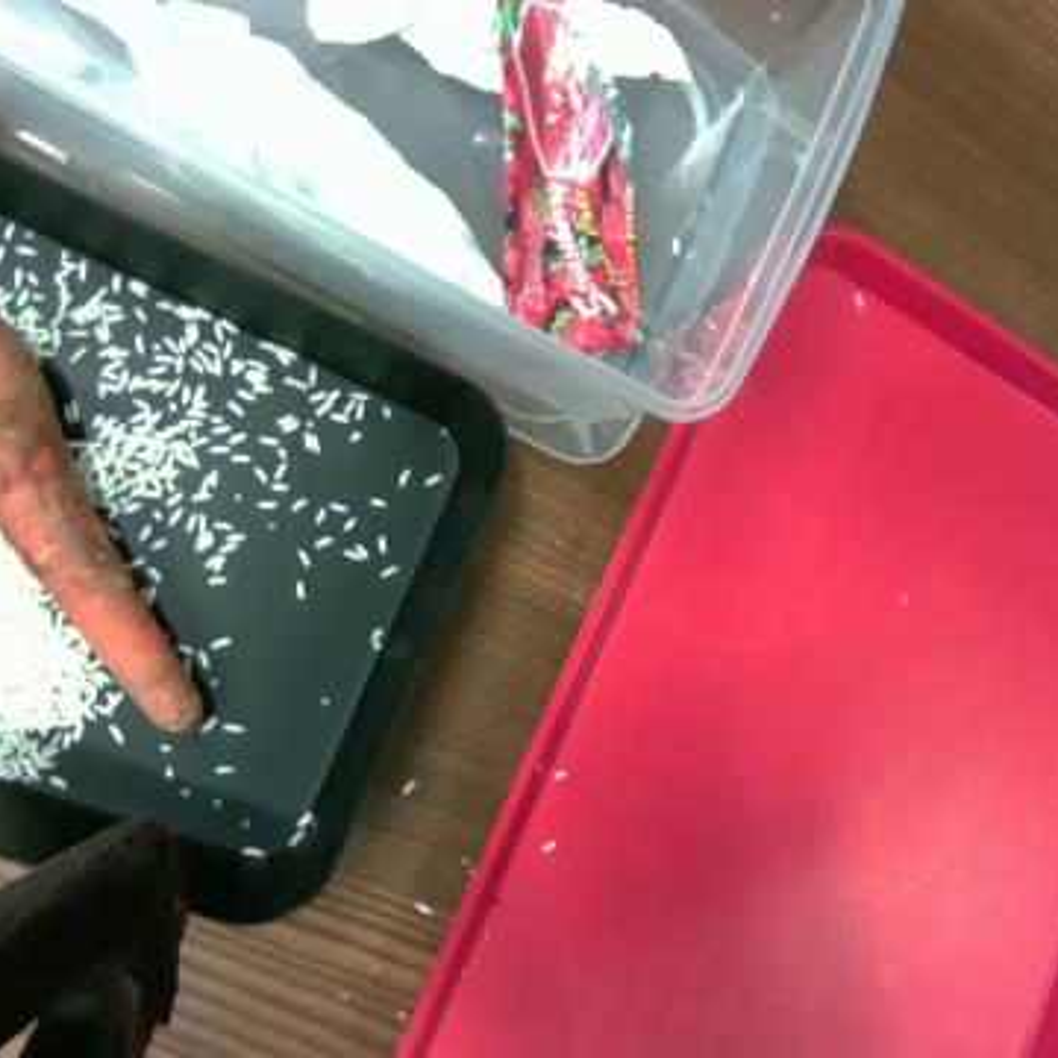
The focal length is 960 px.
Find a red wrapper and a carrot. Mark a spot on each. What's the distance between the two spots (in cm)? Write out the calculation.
Red wrapper: at (562, 192), depth: about 35.3 cm
Carrot: at (45, 515), depth: about 28.5 cm
Offset across the image: about 19.2 cm
Depth offset = 35.3 - 28.5 = 6.8 cm
Straight-line distance = sqrt(offset across the image^2 + depth offset^2) = sqrt(19.2^2 + 6.8^2) = 20.4 cm
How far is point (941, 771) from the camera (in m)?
0.43
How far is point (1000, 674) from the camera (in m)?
0.44
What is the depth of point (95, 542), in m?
0.29
